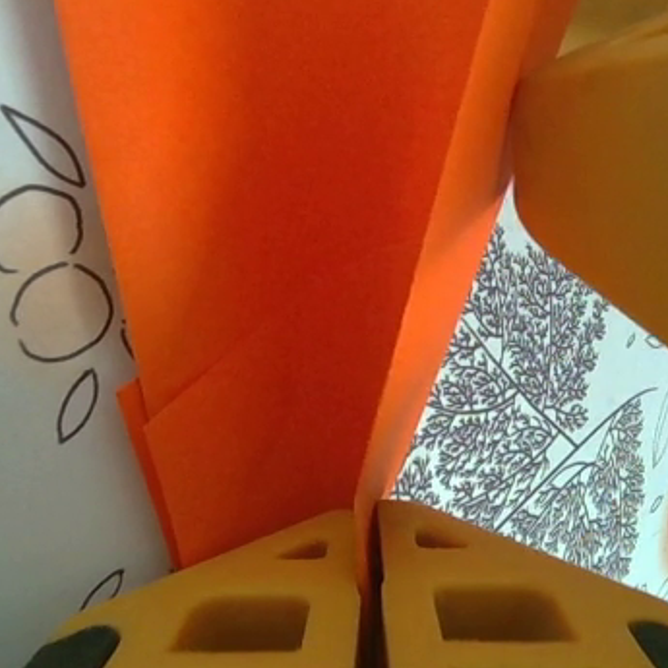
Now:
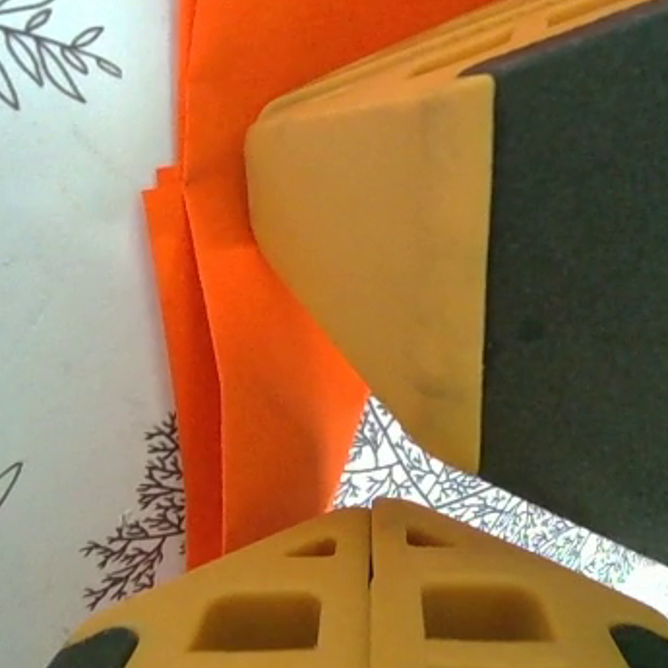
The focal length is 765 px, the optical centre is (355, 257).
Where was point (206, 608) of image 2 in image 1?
on the gripper
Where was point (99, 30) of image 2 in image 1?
out of view
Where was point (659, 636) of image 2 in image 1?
on the gripper
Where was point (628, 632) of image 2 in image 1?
on the gripper
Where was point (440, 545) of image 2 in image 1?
on the gripper
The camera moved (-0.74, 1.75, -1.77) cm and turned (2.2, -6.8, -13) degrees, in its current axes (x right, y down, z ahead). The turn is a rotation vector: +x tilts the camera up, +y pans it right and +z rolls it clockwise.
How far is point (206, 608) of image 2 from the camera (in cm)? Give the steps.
Same point in image 1: it moves with the camera, so can't triangulate
Depth: about 6.8 cm
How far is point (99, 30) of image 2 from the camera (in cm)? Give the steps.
Same point in image 1: out of view, so can't triangulate
Depth: about 7.8 cm
